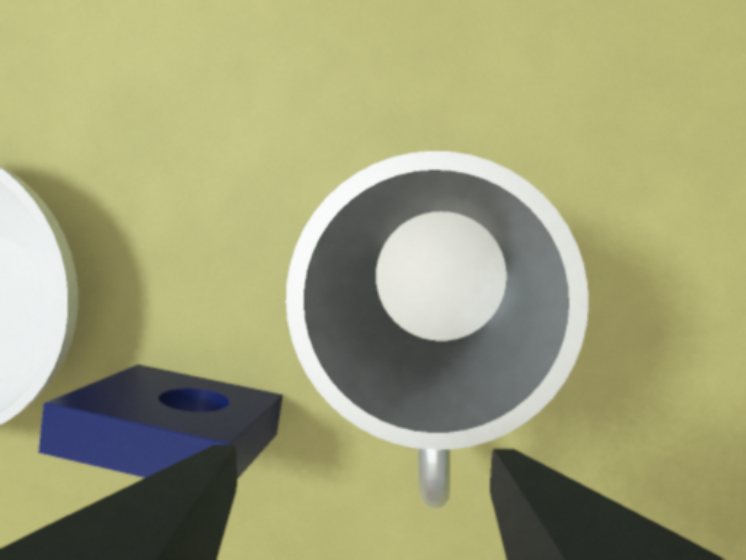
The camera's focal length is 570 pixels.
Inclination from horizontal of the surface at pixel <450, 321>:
0 degrees
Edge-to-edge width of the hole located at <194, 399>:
0.030m
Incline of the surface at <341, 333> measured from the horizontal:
88 degrees
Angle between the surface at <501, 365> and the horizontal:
87 degrees
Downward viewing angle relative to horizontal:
81 degrees
